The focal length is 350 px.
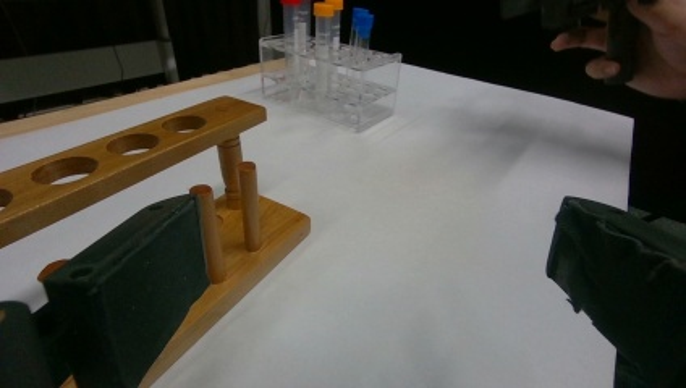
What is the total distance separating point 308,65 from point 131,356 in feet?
1.27

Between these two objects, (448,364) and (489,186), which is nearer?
(448,364)

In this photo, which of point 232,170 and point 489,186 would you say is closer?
point 232,170

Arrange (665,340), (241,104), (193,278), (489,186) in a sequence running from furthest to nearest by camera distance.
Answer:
(489,186) > (241,104) > (193,278) > (665,340)

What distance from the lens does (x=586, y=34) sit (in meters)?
0.35

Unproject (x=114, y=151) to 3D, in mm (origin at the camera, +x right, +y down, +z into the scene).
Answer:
(-109, -21, 166)

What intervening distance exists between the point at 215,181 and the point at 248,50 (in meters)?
2.56

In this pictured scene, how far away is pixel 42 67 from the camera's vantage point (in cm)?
135.4

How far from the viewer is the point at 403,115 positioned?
44.8cm

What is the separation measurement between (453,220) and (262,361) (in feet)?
0.56

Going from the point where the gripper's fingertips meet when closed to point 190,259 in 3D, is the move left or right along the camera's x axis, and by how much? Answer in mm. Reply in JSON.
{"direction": "left", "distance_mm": 45}

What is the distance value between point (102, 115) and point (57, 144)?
0.07 metres

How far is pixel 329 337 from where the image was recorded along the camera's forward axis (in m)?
0.18

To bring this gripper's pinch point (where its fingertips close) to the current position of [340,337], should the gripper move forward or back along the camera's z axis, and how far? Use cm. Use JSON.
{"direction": "forward", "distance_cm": 7.0}

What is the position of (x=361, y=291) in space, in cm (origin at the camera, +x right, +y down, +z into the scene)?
(1.1, 5.8, 20.9)

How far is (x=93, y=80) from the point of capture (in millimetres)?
1502

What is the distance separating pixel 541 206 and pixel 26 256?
372mm

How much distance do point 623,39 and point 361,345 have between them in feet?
1.17

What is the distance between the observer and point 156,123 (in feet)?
0.60

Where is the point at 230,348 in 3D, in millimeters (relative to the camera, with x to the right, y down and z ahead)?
(-56, 77, 175)

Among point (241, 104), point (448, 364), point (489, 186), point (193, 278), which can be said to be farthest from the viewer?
point (489, 186)

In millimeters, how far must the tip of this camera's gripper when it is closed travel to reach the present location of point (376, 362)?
96

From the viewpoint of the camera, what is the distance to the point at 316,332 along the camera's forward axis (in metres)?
0.18

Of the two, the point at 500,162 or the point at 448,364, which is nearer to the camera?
the point at 448,364

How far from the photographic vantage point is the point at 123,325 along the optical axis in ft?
0.20

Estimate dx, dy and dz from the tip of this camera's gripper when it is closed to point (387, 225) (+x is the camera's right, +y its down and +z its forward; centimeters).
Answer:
(2.3, 1.6, 14.8)

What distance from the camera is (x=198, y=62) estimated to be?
228.4 centimetres
